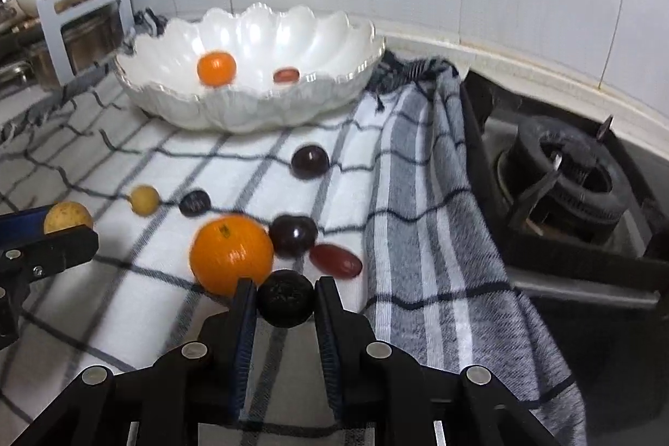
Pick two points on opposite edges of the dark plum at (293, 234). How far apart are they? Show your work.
Real span ~ 2.5 cm
Edge pixels: (293, 215), (293, 258)
Span in pixels = 258 - 215 = 43 px
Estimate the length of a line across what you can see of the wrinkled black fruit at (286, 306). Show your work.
Real span ~ 2.2 cm
Edge pixels: (286, 269), (286, 328)
Span in pixels = 328 - 269 = 59 px
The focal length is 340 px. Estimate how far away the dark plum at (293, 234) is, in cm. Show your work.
Depth = focal length * real span / span in pixels = 340 * 2.5 / 43 = 19.8 cm
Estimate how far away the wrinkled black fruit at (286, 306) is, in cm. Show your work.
Depth = focal length * real span / span in pixels = 340 * 2.2 / 59 = 12.7 cm
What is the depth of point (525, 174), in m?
0.199
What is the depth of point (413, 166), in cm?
24.8
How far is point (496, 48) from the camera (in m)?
0.367
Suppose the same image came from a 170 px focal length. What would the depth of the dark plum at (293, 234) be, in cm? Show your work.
Depth = focal length * real span / span in pixels = 170 * 2.5 / 43 = 9.9 cm
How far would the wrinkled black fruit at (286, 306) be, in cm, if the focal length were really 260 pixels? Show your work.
Depth = focal length * real span / span in pixels = 260 * 2.2 / 59 = 9.7 cm
